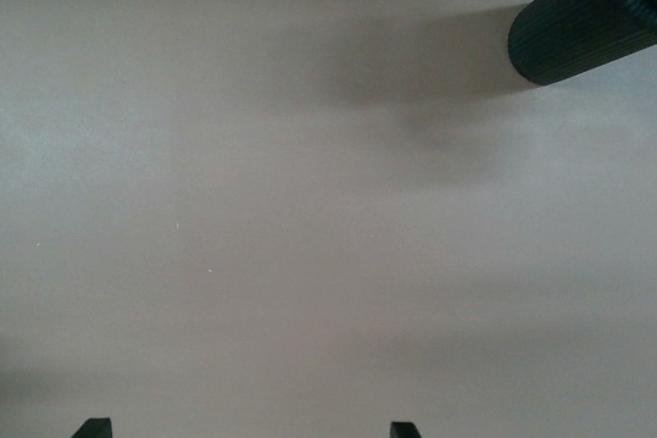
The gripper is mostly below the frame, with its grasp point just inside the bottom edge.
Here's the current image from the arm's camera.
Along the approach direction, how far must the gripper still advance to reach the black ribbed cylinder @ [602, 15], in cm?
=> 24.6
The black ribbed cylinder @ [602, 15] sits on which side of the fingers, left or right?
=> right
